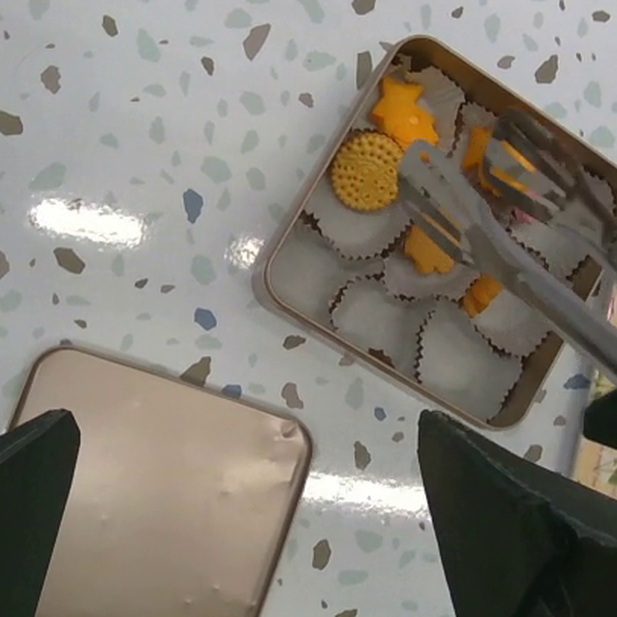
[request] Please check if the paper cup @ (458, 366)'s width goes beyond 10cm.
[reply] nope
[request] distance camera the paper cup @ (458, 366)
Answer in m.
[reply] 0.40m
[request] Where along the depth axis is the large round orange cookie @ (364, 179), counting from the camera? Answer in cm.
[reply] 38cm
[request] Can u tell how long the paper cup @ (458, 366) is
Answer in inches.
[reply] 3in
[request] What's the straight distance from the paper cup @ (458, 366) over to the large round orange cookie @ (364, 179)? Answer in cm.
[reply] 14cm
